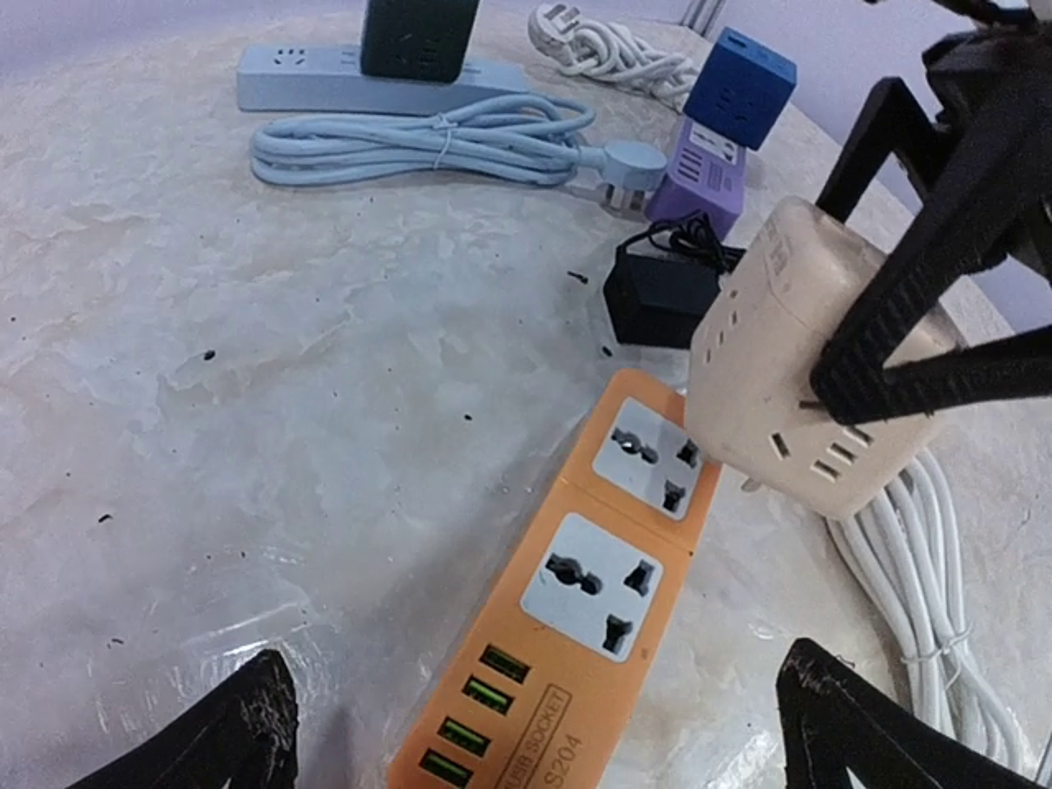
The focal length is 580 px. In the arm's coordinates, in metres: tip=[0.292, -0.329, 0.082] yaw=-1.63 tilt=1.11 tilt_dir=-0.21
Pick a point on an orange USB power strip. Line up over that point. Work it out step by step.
Orange USB power strip: pixel (535, 697)
Going straight down, the gripper lands at: (483, 705)
Gap right in the picture ~ 0.014 m
Gap up in the picture ~ 0.003 m
Picture right, in the arm's axes = (cos(yaw), sin(yaw)) = (cos(-1.63), sin(-1.63)) = (-0.059, -0.998)
Picture up, in the arm's axes = (-sin(yaw), cos(yaw)) = (0.998, -0.059)
Move = gap right * picture right + gap up * picture up = 0.014 * (-0.059, -0.998) + 0.003 * (0.998, -0.059) = (0.002, -0.014) m
Goal = tip + move = (0.292, -0.329) + (0.002, -0.014) = (0.294, -0.343) m
Distance to move = sqrt(0.002**2 + (-0.014)**2) = 0.014 m
Already lined up (within 0.02 m)? 0.014 < 0.02, so yes
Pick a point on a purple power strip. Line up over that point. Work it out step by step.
Purple power strip: pixel (702, 181)
Going straight down, the gripper lands at: (483, 705)
Gap right in the picture ~ 0.117 m
Gap up in the picture ~ 0.259 m
Picture right, in the arm's axes = (cos(yaw), sin(yaw)) = (cos(-1.63), sin(-1.63)) = (-0.059, -0.998)
Picture up, in the arm's axes = (-sin(yaw), cos(yaw)) = (0.998, -0.059)
Move = gap right * picture right + gap up * picture up = 0.117 * (-0.059, -0.998) + 0.259 * (0.998, -0.059) = (0.252, -0.132) m
Goal = tip + move = (0.292, -0.329) + (0.252, -0.132) = (0.544, -0.461) m
Distance to move = sqrt(0.252**2 + (-0.132)**2) = 0.284 m
Already lined up (within 0.02 m)? 0.284 >= 0.02, so no
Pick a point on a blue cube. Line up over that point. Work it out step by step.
Blue cube: pixel (743, 89)
Going straight down, the gripper lands at: (483, 705)
Gap right in the picture ~ 0.151 m
Gap up in the picture ~ 0.333 m
Picture right, in the arm's axes = (cos(yaw), sin(yaw)) = (cos(-1.63), sin(-1.63)) = (-0.059, -0.998)
Picture up, in the arm's axes = (-sin(yaw), cos(yaw)) = (0.998, -0.059)
Move = gap right * picture right + gap up * picture up = 0.151 * (-0.059, -0.998) + 0.333 * (0.998, -0.059) = (0.323, -0.170) m
Goal = tip + move = (0.292, -0.329) + (0.323, -0.170) = (0.615, -0.499) m
Distance to move = sqrt(0.323**2 + (-0.170)**2) = 0.365 m
Already lined up (within 0.02 m)? 0.365 >= 0.02, so no
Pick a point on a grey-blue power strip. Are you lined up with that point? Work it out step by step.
Grey-blue power strip: pixel (283, 78)
Going straight down, the gripper lands at: (483, 705)
Gap right in the picture ~ -0.123 m
Gap up in the picture ~ 0.287 m
Picture right, in the arm's axes = (cos(yaw), sin(yaw)) = (cos(-1.63), sin(-1.63)) = (-0.059, -0.998)
Picture up, in the arm's axes = (-sin(yaw), cos(yaw)) = (0.998, -0.059)
Move = gap right * picture right + gap up * picture up = -0.123 * (-0.059, -0.998) + 0.287 * (0.998, -0.059) = (0.294, 0.106) m
Goal = tip + move = (0.292, -0.329) + (0.294, 0.106) = (0.586, -0.223) m
Distance to move = sqrt(0.294**2 + 0.106**2) = 0.313 m
Lined up (within 0.02 m)? 0.313 >= 0.02, so no
